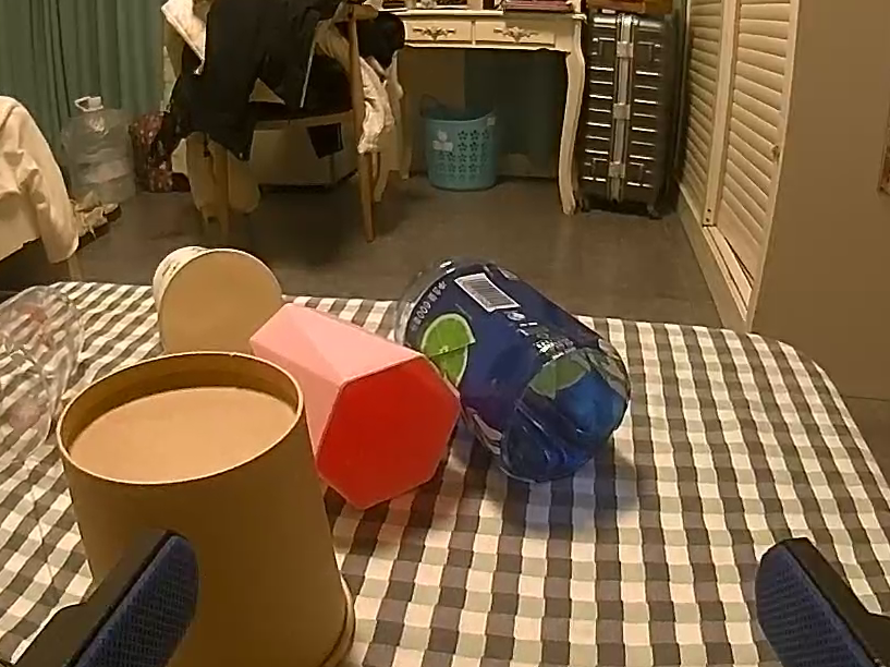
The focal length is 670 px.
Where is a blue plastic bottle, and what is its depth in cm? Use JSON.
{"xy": [544, 390], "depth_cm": 25.5}
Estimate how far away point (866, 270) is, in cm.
111.8
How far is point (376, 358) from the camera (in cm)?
25.3
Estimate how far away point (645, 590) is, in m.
0.227
